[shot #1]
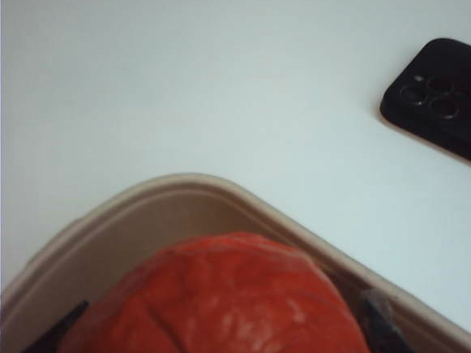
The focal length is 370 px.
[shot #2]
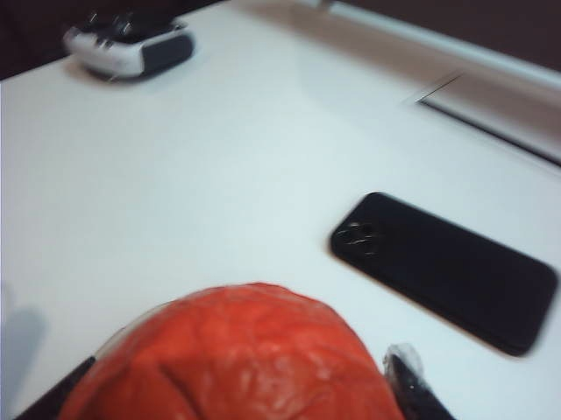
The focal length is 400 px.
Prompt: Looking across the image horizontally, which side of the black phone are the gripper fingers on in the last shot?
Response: left

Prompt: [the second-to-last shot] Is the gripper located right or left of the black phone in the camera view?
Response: left

